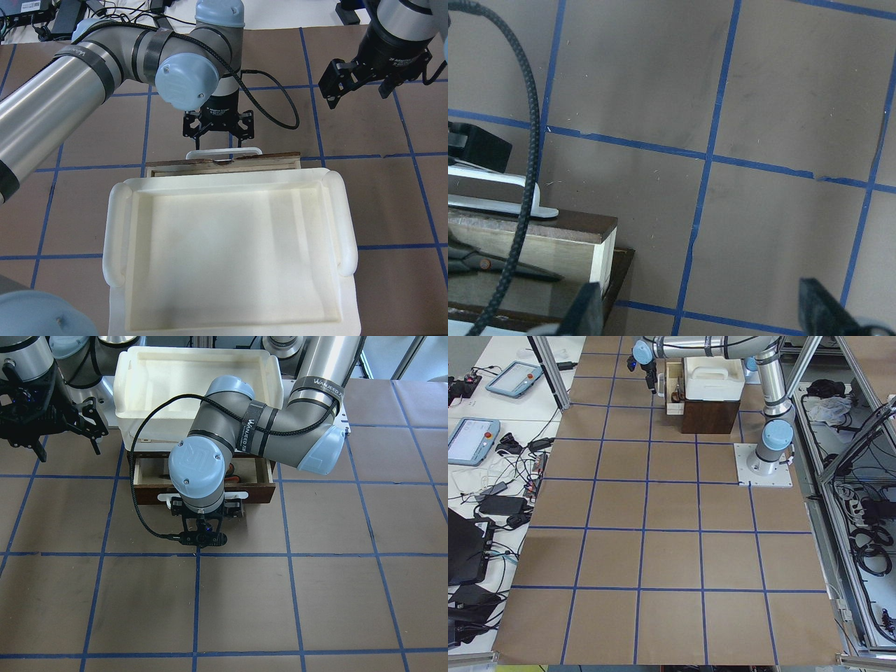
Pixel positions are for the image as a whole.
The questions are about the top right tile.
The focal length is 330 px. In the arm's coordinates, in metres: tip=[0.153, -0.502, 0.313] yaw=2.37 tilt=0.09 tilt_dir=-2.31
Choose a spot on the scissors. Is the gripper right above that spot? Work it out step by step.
Scissors: pixel (539, 274)
Where the gripper would land: (684, 205)
Gap right in the picture ≈ -0.161 m
Gap up in the picture ≈ -0.055 m
Picture right, in the arm's axes = (cos(yaw), sin(yaw)) = (cos(2.37), sin(2.37)) = (-0.717, 0.697)
Picture up, in the arm's axes = (-sin(yaw), cos(yaw)) = (-0.697, -0.717)
Move = gap right × picture right + gap up × picture up = -0.161 × (-0.717, 0.697) + (-0.055) × (-0.697, -0.717) = (0.154, -0.073) m
Goal = tip + move = (0.153, -0.502) + (0.154, -0.073) = (0.307, -0.575) m
Distance to move = √(0.154² + (-0.073)²) = 0.170 m
Lined up (within 0.02 m)? 0.170 ≥ 0.02, so no
